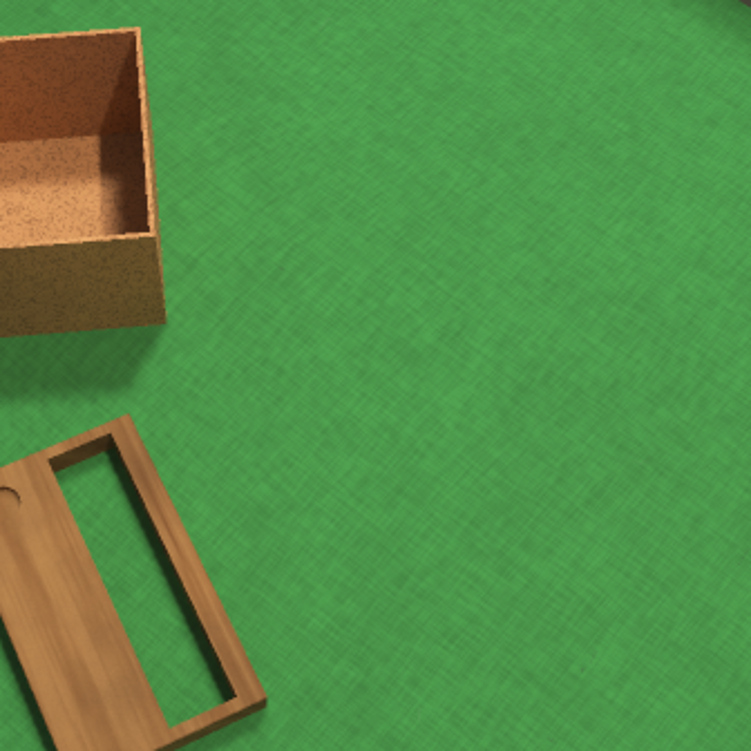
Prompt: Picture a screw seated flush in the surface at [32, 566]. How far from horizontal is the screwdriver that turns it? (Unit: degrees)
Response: approx. 90°

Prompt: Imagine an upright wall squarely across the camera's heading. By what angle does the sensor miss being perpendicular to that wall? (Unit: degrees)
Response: approx. 28°

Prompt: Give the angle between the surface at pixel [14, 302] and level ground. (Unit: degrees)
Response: approx. 90°

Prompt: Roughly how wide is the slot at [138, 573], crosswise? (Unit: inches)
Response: approx. 1.2 in

